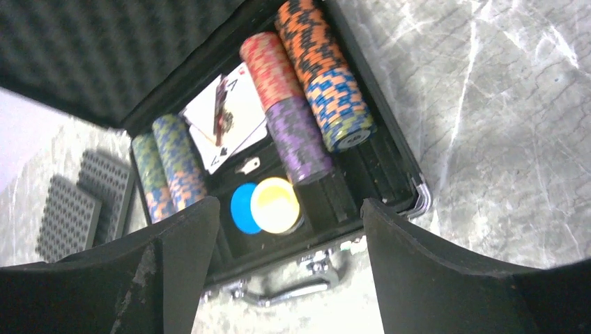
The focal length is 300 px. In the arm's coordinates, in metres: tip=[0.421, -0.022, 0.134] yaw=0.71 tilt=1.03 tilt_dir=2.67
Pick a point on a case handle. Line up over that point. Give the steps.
Case handle: at (323, 281)
Where the gripper would land: (372, 193)
Gap right in the picture ~ -0.044 m
Gap up in the picture ~ -0.079 m
Picture right, in the arm's axes = (cos(yaw), sin(yaw)) = (cos(0.71), sin(0.71)) = (0.758, 0.652)
Picture up, in the arm's axes = (-sin(yaw), cos(yaw)) = (-0.652, 0.758)
Move = gap right * picture right + gap up * picture up = -0.044 * (0.758, 0.652) + (-0.079) * (-0.652, 0.758) = (0.018, -0.089) m
New position = tip + move = (0.421, -0.022) + (0.018, -0.089) = (0.439, -0.111) m
Length of the move = sqrt(0.018**2 + (-0.089)**2) = 0.091 m
Lined up to begin with (within 0.02 m)? 0.091 >= 0.02, so no
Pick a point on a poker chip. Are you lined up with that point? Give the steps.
Poker chip: at (292, 125)
Where the gripper would land: (372, 193)
Gap right in the picture ~ -0.049 m
Gap up in the picture ~ 0.054 m
Picture right, in the arm's axes = (cos(yaw), sin(yaw)) = (cos(0.71), sin(0.71)) = (0.758, 0.652)
Picture up, in the arm's axes = (-sin(yaw), cos(yaw)) = (-0.652, 0.758)
Move = gap right * picture right + gap up * picture up = -0.049 * (0.758, 0.652) + 0.054 * (-0.652, 0.758) = (-0.072, 0.009) m
New position = tip + move = (0.421, -0.022) + (-0.072, 0.009) = (0.349, -0.013) m
Length of the move = sqrt((-0.072)**2 + 0.009**2) = 0.073 m
Lined up (within 0.02 m)? 0.073 >= 0.02, so no
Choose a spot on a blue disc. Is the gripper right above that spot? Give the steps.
Blue disc: at (240, 212)
Where the gripper would land: (372, 193)
Gap right in the picture ~ -0.131 m
Gap up in the picture ~ -0.022 m
Picture right, in the arm's axes = (cos(yaw), sin(yaw)) = (cos(0.71), sin(0.71)) = (0.758, 0.652)
Picture up, in the arm's axes = (-sin(yaw), cos(yaw)) = (-0.652, 0.758)
Move = gap right * picture right + gap up * picture up = -0.131 * (0.758, 0.652) + (-0.022) * (-0.652, 0.758) = (-0.085, -0.102) m
New position = tip + move = (0.421, -0.022) + (-0.085, -0.102) = (0.336, -0.124) m
Length of the move = sqrt((-0.085)**2 + (-0.102)**2) = 0.133 m
Lined up (within 0.02 m)? 0.133 >= 0.02, so no
